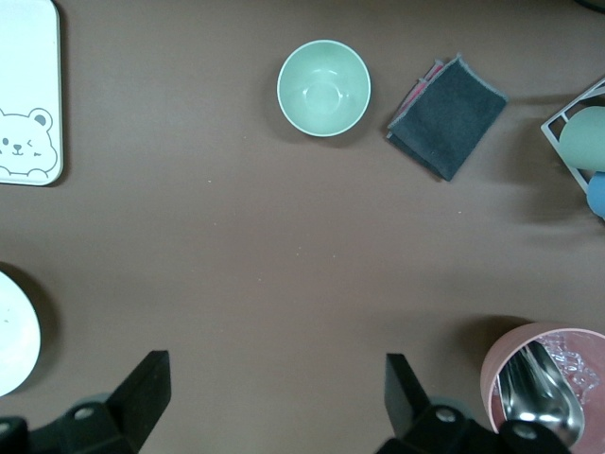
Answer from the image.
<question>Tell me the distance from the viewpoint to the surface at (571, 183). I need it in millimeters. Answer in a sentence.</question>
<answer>The distance from the camera to the surface at (571, 183) comes out to 524 mm.</answer>
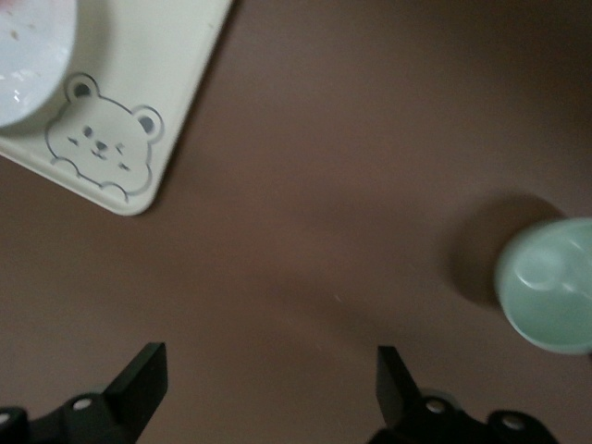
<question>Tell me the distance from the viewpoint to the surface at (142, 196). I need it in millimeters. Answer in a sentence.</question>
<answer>The distance from the camera to the surface at (142, 196) comes out to 370 mm.</answer>
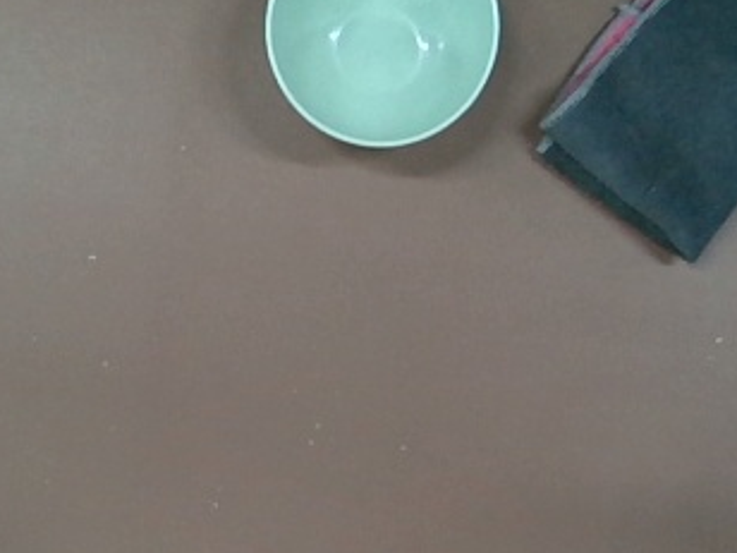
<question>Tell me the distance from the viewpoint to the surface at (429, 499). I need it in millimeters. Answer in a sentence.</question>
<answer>The distance from the camera to the surface at (429, 499) comes out to 546 mm.</answer>
